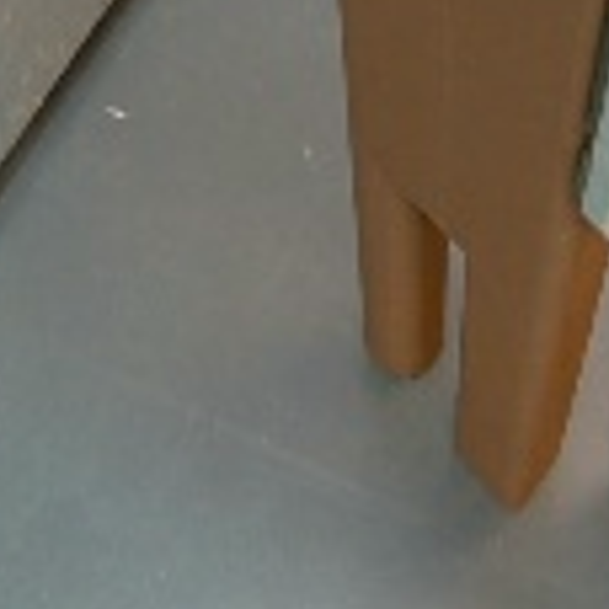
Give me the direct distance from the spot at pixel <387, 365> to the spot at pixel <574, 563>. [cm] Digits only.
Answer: 6.3
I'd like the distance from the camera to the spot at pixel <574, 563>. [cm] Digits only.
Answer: 21.5
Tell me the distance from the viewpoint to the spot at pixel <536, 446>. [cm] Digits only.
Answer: 20.2
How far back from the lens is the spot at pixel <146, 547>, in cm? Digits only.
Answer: 23.3
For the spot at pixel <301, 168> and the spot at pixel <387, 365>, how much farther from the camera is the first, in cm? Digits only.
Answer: 4.2
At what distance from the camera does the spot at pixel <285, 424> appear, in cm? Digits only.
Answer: 24.2
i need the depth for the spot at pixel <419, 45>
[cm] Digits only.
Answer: 14.7
